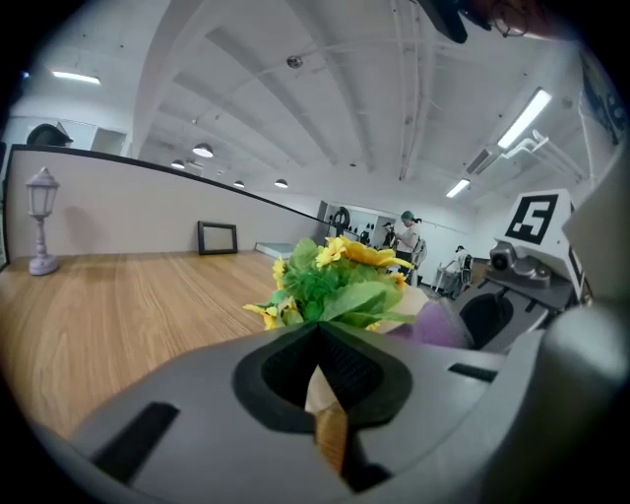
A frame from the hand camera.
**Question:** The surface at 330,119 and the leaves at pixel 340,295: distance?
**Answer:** Approx. 428.2 cm.

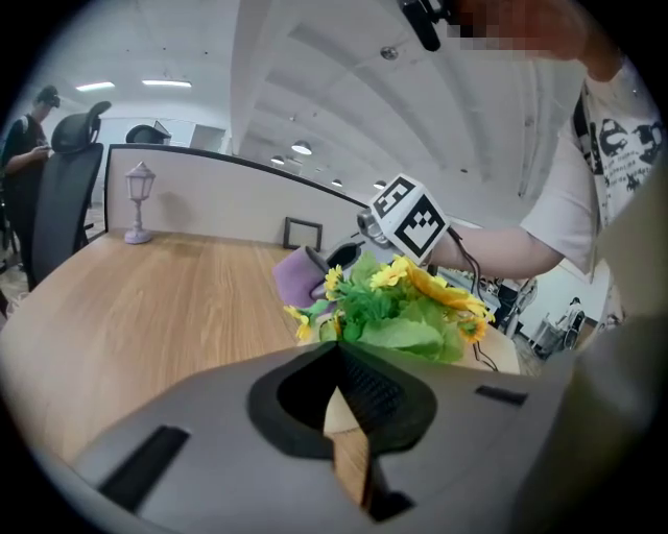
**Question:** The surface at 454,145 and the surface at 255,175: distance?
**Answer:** Approx. 483.0 cm.

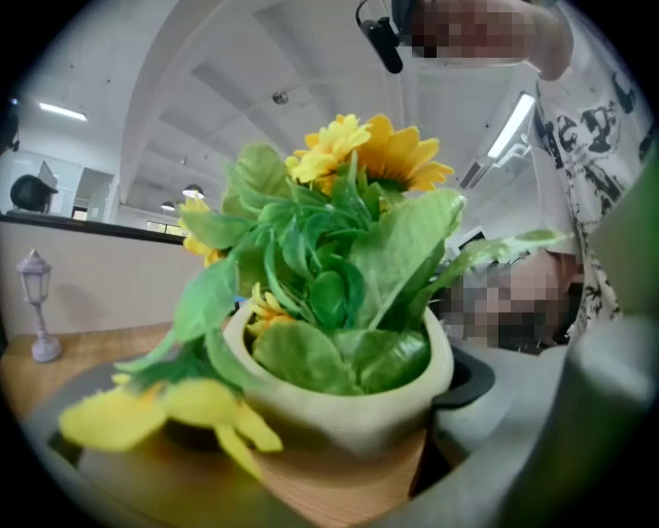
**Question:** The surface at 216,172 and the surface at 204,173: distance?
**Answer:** Approx. 43.7 cm.

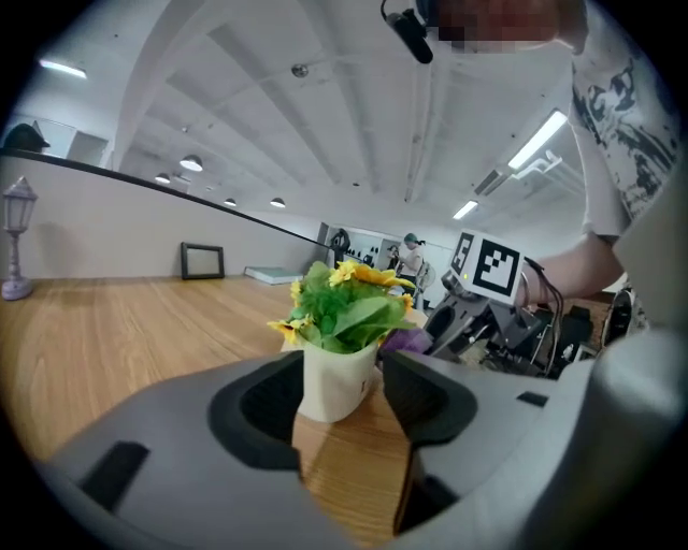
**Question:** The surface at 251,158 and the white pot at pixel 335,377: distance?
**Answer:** Approx. 599.0 cm.

